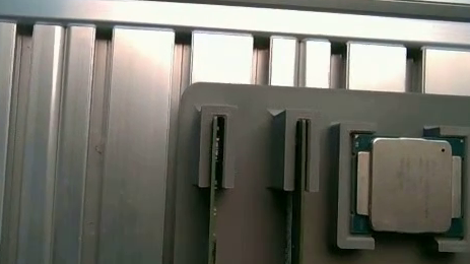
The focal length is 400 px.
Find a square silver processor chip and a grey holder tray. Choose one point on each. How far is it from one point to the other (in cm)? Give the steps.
Square silver processor chip: at (411, 186), depth ≈ 17.9 cm
Grey holder tray: at (253, 155), depth ≈ 19.3 cm
Offset in the image plane ≈ 7.1 cm
Depth offset = 19.3 - 17.9 = 1.4 cm
Total distance = √(offset in the image plane² + depth offset²) = √(7.1² + 1.4²) = 7.2 cm
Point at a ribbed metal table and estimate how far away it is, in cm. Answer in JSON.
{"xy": [69, 155], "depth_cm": 19.9}
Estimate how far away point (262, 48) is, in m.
0.206
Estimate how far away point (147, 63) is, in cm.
20.1
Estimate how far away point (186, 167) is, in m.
0.195
